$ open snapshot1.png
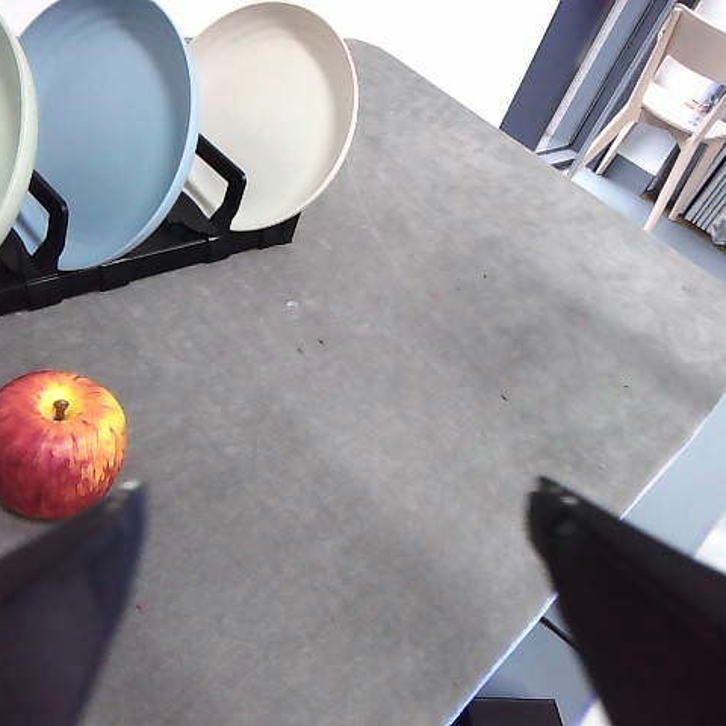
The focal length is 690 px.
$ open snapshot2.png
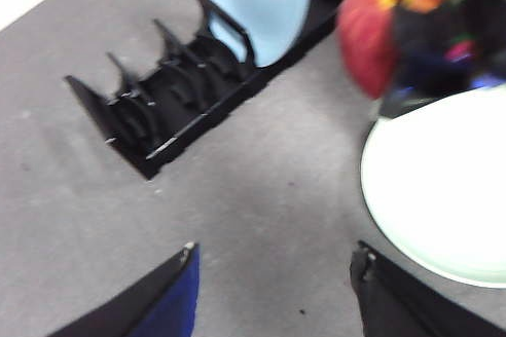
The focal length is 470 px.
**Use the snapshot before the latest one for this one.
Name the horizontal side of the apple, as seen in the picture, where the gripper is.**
Right.

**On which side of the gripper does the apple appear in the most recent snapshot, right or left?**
Right.

